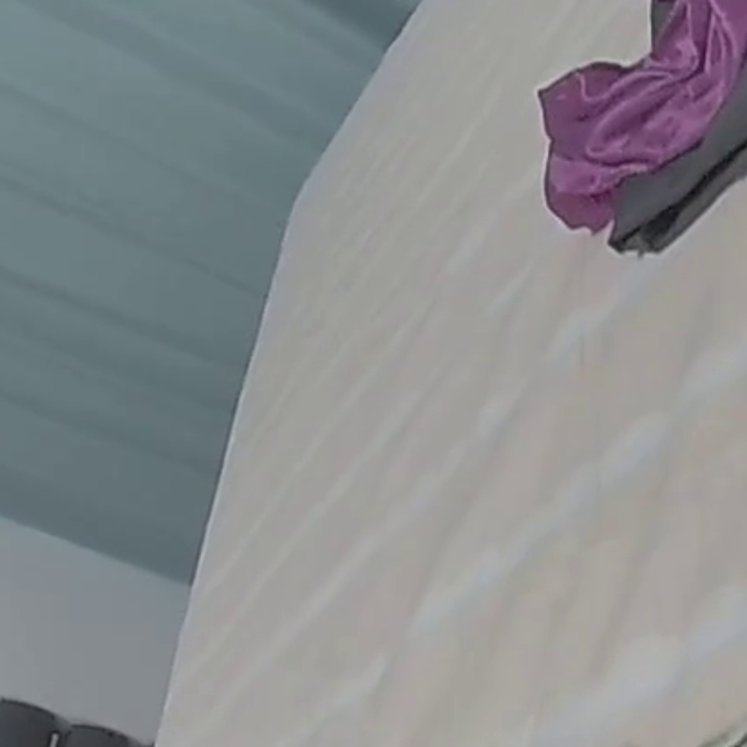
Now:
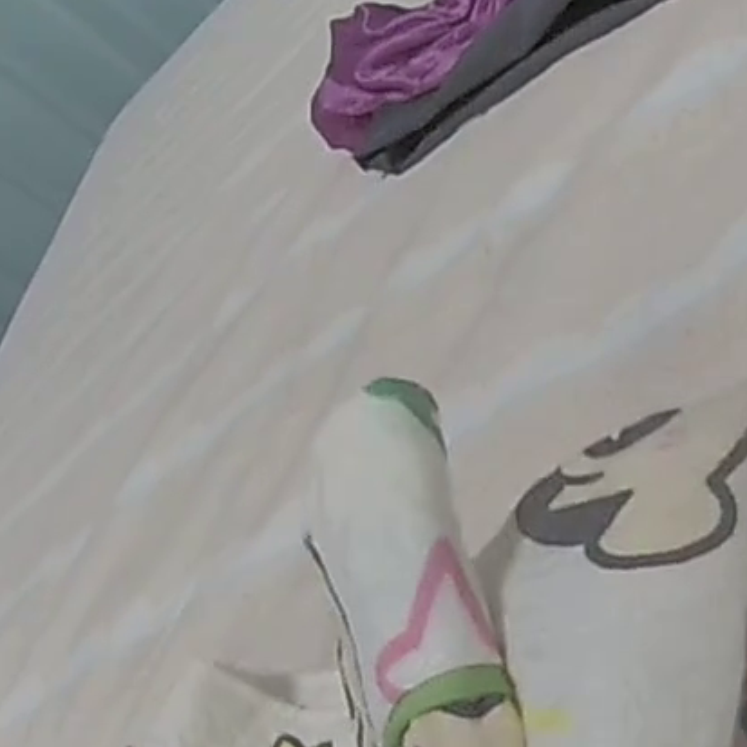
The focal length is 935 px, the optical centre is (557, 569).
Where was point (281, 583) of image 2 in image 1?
[641, 735]
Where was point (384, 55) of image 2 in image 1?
[615, 124]
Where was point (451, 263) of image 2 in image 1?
out of view
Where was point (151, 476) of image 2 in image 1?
[445, 604]
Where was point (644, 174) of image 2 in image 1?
out of view
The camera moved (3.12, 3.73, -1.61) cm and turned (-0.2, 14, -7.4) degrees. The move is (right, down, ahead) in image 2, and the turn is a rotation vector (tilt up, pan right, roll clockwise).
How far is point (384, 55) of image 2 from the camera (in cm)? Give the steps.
Same point in image 1: (615, 124)
Lens distortion: too large to triangulate
Depth: about 33.4 cm
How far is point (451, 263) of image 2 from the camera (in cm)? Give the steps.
Same point in image 1: out of view, so can't triangulate
Depth: about 26.3 cm
